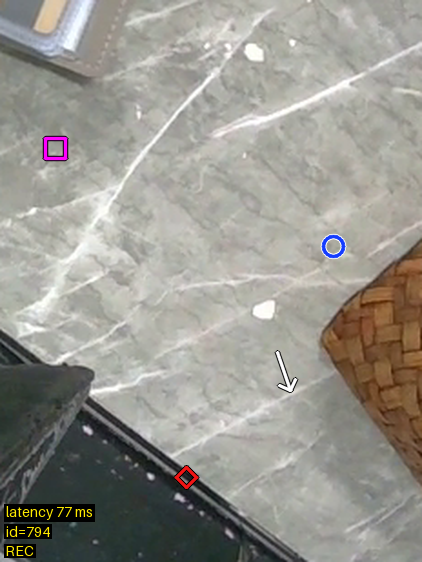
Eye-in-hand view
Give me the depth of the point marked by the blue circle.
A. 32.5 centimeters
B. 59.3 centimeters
A. 32.5 centimeters
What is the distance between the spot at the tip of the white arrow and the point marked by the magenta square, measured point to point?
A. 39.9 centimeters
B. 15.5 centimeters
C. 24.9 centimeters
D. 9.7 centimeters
B. 15.5 centimeters
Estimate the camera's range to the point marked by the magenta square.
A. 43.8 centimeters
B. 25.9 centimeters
B. 25.9 centimeters
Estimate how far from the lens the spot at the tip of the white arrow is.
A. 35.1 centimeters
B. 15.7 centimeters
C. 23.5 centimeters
A. 35.1 centimeters
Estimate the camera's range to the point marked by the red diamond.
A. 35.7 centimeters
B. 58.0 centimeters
A. 35.7 centimeters
